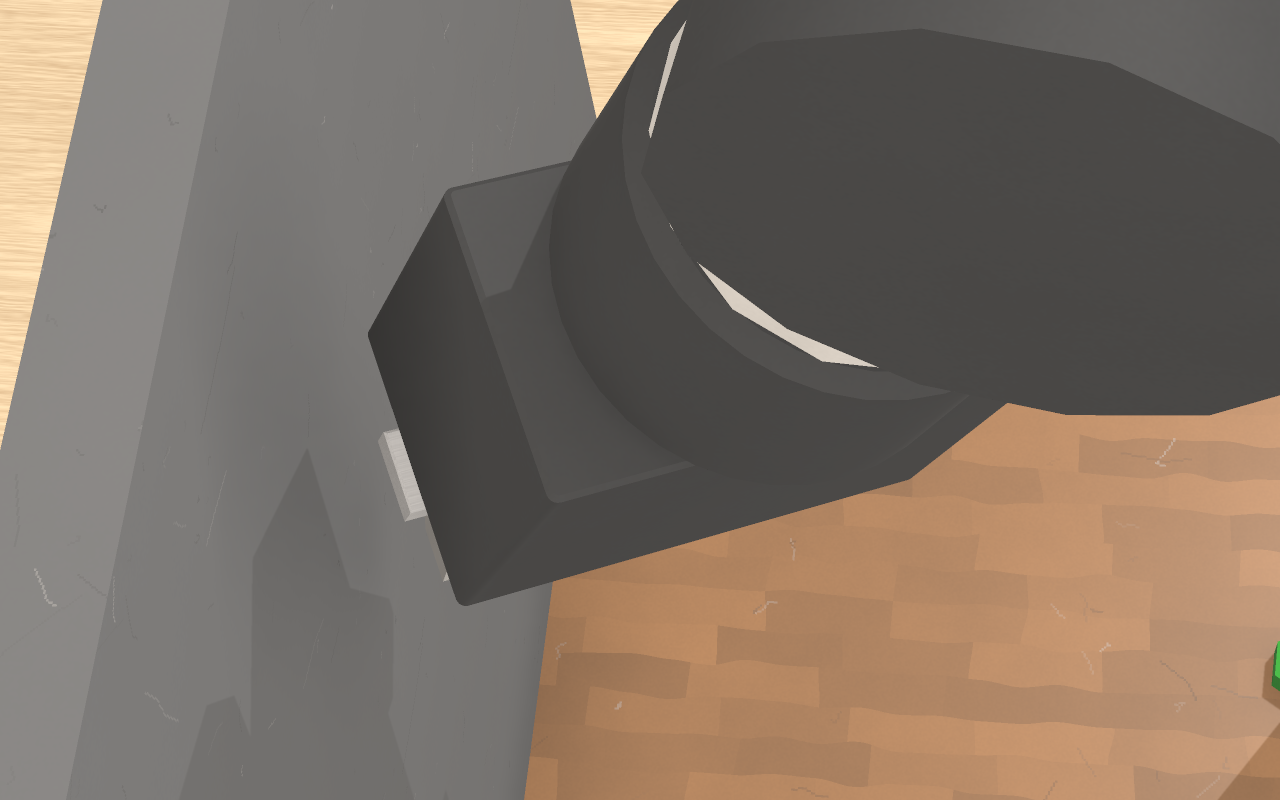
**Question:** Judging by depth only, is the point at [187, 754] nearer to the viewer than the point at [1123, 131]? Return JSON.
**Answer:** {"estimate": false}

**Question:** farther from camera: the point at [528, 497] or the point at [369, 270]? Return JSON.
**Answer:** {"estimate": "point at [369, 270]"}

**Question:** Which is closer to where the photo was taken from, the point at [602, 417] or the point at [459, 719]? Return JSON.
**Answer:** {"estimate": "point at [602, 417]"}

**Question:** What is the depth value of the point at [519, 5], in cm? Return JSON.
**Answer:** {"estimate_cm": 64.6}

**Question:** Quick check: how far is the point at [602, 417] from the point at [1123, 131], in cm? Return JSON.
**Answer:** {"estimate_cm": 14.7}

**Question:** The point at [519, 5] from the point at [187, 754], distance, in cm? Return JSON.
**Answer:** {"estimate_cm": 27.7}

